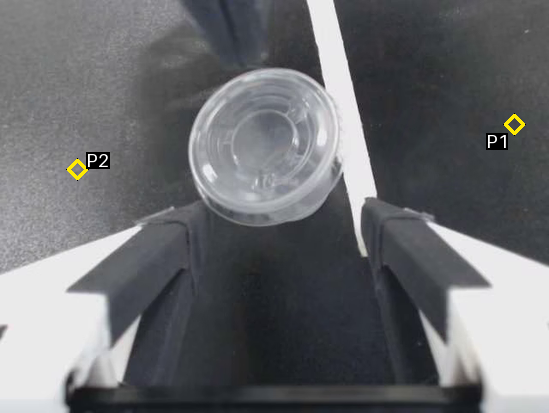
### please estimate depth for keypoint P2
Roughly 19 centimetres.

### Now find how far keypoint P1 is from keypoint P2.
Roughly 14 centimetres.

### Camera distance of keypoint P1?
Roughly 15 centimetres.

